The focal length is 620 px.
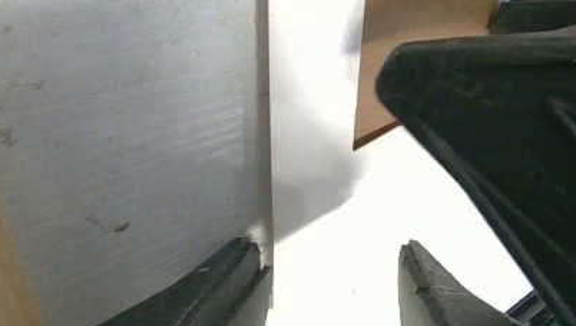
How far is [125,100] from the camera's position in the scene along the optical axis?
0.11 m

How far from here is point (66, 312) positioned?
0.12m

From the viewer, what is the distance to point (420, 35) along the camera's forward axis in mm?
151

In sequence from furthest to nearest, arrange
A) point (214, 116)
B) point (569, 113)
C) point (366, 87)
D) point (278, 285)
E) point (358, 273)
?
point (358, 273) → point (278, 285) → point (366, 87) → point (214, 116) → point (569, 113)

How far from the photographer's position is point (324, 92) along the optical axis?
0.456 ft

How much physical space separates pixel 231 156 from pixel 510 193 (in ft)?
0.18

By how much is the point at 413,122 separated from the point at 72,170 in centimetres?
6.2

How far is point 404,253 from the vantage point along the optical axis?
0.427 ft

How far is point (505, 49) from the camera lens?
0.10 m

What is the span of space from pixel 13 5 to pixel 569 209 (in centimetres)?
9.2

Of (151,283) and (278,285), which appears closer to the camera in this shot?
(151,283)

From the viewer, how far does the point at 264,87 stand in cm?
12.6

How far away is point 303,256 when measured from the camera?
169 millimetres

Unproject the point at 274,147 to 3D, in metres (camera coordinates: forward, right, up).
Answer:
(0.138, -0.003, 0.003)

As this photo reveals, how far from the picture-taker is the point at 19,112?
3.80 inches

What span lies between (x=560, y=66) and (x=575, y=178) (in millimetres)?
19

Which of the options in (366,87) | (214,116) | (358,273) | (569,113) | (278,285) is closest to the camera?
(569,113)

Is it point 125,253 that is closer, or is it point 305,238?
point 125,253

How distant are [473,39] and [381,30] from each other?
3.4 cm

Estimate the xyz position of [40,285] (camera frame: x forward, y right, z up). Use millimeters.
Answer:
(116, -45, -22)

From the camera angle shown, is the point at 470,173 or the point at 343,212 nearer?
the point at 470,173

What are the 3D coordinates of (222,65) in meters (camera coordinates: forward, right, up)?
(0.117, -0.012, 0.018)

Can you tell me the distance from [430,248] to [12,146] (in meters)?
0.16
